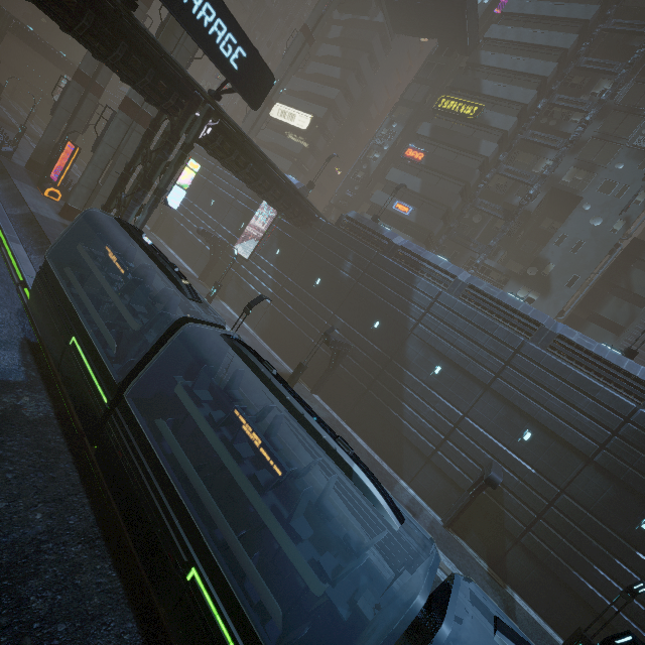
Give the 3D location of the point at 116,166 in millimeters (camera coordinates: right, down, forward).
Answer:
(-15907, -12018, 24891)

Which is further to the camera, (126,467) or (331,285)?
(331,285)

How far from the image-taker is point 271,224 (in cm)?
3084

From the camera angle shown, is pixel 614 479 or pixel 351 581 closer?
pixel 351 581

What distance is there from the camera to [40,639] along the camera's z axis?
254 inches

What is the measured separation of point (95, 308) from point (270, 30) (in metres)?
73.1

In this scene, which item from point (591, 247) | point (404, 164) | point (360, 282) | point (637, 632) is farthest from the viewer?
point (404, 164)

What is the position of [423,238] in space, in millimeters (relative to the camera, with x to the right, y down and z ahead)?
(10806, -8978, 34406)

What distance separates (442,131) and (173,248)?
3328 cm

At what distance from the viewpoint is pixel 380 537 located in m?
6.79

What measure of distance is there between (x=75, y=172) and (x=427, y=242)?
45.5 m

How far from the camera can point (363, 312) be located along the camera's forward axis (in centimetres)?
2530

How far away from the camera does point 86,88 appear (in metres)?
29.1

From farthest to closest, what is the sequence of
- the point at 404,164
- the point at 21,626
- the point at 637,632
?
the point at 404,164, the point at 637,632, the point at 21,626

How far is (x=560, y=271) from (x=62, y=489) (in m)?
37.7

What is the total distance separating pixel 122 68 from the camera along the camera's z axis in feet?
48.6

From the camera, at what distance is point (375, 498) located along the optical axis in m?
6.33

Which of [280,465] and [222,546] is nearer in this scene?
[280,465]

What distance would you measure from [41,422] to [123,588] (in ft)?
19.2

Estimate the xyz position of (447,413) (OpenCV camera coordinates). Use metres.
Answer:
(8.14, 5.92, 20.92)

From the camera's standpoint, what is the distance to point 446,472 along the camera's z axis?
20281 mm

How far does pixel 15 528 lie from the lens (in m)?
7.70

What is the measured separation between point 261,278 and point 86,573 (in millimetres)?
25012
